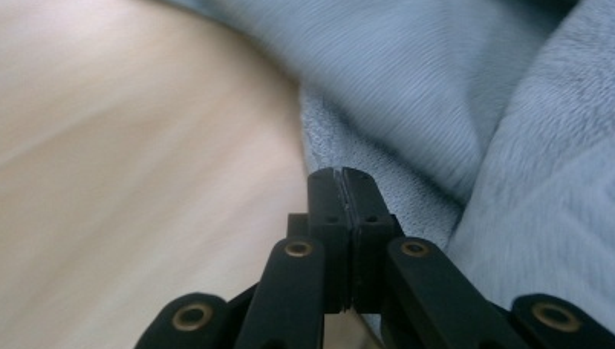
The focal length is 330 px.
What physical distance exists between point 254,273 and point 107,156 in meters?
0.069

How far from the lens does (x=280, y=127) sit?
0.135 m

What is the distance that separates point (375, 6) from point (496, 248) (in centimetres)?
11.1

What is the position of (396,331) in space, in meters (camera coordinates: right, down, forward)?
(0.019, 0.034, 0.071)

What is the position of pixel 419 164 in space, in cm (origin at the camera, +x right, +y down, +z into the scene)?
(3.7, -0.3, 10.9)

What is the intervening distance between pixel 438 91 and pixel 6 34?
17.5cm

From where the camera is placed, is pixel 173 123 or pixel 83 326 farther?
pixel 173 123

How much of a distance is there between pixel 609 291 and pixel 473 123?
58mm

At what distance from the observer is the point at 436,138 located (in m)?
0.108

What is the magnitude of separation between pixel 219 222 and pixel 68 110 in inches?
2.92

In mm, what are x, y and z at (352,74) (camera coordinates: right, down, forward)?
(18, -39, 131)

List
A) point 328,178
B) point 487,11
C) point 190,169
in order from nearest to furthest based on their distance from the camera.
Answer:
point 328,178 < point 190,169 < point 487,11

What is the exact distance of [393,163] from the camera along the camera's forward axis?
11.6cm

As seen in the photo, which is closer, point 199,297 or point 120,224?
point 199,297

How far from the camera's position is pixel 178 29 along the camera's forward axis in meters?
0.149

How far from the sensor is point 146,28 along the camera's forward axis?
0.147m

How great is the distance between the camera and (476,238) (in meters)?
0.095

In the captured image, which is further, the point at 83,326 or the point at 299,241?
the point at 83,326

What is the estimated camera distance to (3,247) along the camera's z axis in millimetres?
104

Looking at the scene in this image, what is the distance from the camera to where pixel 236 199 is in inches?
4.73

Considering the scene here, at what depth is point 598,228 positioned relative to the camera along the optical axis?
0.093 meters

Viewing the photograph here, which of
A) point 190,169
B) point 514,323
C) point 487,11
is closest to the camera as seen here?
point 514,323

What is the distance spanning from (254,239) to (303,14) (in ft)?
0.307
